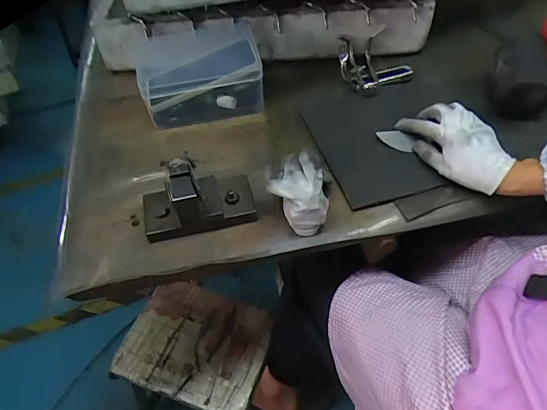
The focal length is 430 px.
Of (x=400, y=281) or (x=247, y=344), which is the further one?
(x=247, y=344)

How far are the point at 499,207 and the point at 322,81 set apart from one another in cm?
33.8

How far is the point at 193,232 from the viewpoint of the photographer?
1.673 feet

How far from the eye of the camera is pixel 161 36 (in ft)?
2.154

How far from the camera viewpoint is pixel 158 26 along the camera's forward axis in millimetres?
658

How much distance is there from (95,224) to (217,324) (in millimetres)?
420

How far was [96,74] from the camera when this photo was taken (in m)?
0.724

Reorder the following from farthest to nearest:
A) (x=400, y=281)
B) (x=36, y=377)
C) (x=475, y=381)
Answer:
1. (x=36, y=377)
2. (x=400, y=281)
3. (x=475, y=381)

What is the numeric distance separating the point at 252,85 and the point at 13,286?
49.14 inches

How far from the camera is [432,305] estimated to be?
51.6cm

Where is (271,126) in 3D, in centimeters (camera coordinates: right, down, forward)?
(-0.3, -11.6, 63.0)

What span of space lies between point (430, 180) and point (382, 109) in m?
0.172

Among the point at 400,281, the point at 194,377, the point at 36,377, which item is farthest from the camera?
the point at 36,377

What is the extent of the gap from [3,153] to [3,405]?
98.5 centimetres

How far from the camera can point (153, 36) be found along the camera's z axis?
65.2 centimetres

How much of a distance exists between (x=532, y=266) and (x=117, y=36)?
648 millimetres

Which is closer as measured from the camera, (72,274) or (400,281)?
(72,274)

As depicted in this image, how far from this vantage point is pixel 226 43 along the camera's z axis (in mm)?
671

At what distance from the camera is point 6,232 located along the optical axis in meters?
1.402

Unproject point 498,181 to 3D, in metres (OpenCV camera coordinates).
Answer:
(0.266, -0.027, 0.504)

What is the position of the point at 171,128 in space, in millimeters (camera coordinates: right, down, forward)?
(-156, -118, 652)

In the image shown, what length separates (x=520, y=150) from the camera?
0.633m

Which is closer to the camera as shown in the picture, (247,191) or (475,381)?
(475,381)
